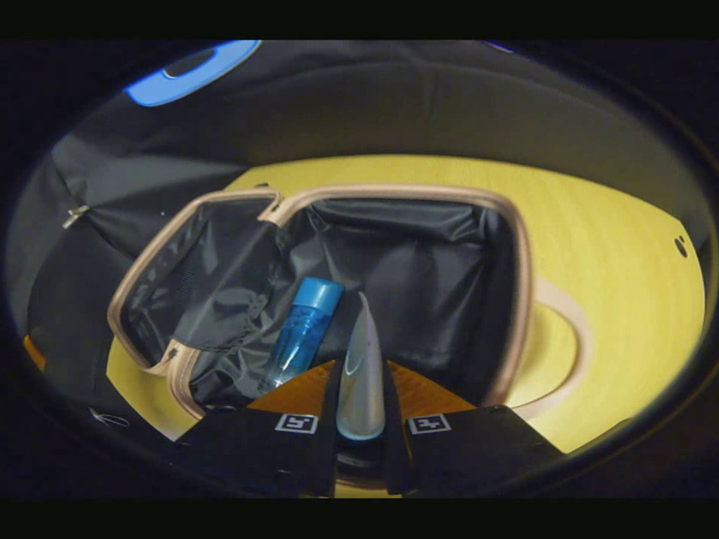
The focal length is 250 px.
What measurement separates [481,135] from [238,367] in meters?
0.445

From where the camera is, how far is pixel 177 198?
18.96 inches

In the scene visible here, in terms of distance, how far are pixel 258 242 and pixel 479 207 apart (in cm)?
19.7

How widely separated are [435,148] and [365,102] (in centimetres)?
13.9

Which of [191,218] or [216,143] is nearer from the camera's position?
[191,218]

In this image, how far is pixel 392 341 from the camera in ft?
0.590

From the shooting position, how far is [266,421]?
0.063m

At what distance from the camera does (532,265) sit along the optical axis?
12.4 centimetres

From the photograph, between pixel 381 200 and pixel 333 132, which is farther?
pixel 333 132

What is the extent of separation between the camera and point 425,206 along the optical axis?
201 mm

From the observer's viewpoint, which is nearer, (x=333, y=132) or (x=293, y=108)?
(x=293, y=108)

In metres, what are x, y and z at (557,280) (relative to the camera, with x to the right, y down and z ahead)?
(0.204, 0.011, 0.182)

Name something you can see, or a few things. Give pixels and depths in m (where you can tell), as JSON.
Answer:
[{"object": "table", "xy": [624, 284]}, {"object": "silvery tube", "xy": [362, 375], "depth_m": 0.108}, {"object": "blue-capped bottle", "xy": [302, 332], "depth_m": 0.180}]

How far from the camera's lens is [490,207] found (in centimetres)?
17.3

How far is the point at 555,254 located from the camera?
0.197 metres

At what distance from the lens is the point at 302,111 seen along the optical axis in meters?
0.285

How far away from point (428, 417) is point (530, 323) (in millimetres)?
85

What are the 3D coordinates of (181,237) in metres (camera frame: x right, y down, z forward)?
(-0.265, -0.056, 0.280)
